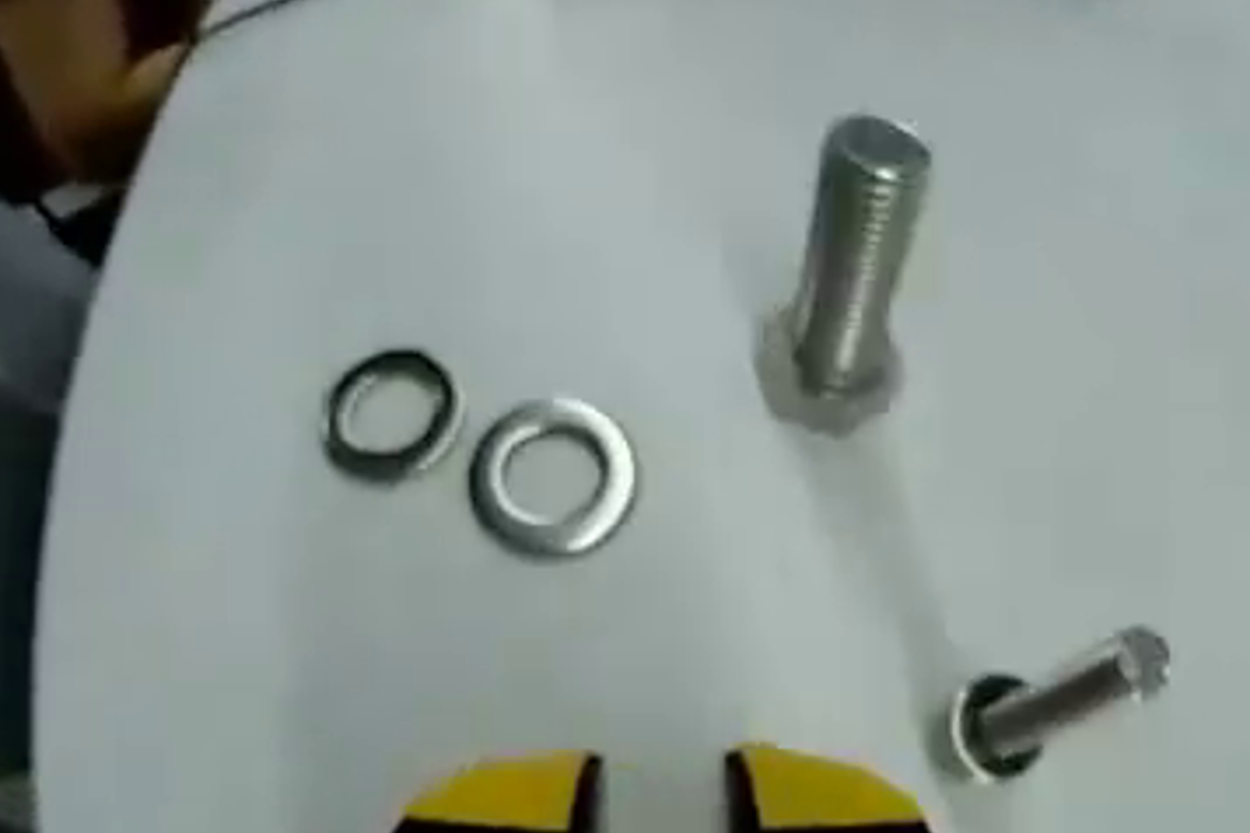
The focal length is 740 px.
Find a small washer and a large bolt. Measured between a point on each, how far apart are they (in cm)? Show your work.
Small washer: at (551, 537), depth ≈ 15.1 cm
Large bolt: at (824, 351), depth ≈ 15.0 cm
Difference across the image ≈ 6.8 cm
Depth difference = 15.1 - 15.0 = 0.1 cm
Distance = √(difference across the image² + depth difference²) = √(6.8² + 0.1²) = 6.8 cm
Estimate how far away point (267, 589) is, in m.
0.146
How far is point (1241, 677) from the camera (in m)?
0.122
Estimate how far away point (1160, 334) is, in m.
0.175
